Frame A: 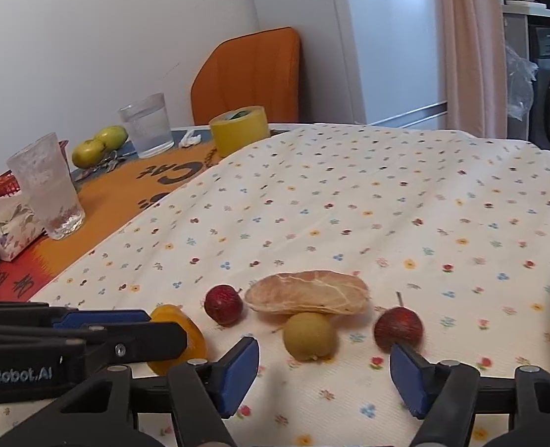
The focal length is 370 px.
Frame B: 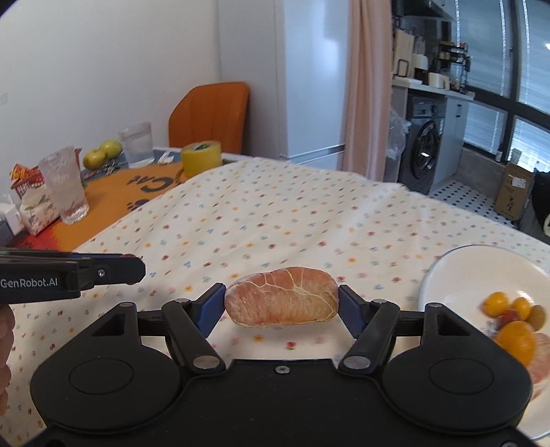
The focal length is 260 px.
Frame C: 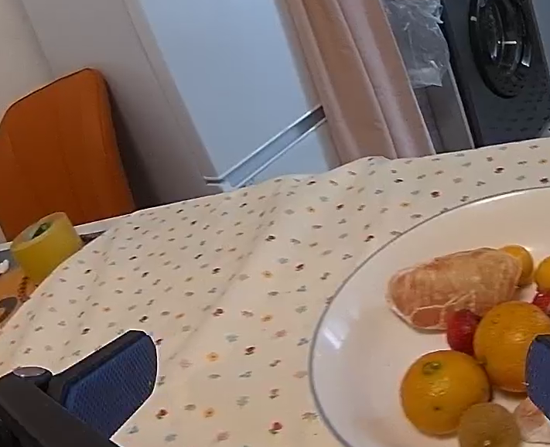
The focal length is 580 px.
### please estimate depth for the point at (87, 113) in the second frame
823 millimeters

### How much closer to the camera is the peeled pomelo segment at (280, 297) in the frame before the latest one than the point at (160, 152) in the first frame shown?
496 millimeters

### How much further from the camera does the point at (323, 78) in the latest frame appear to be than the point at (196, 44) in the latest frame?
186 millimeters

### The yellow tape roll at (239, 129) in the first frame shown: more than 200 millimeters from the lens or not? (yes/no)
yes

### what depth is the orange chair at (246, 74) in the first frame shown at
1117 millimeters

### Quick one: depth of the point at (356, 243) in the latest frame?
430 millimeters

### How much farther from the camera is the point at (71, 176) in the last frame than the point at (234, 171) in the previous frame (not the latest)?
782 millimeters

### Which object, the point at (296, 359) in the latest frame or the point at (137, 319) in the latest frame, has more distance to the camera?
the point at (137, 319) in the latest frame

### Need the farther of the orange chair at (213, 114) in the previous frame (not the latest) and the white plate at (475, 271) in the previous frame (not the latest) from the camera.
the orange chair

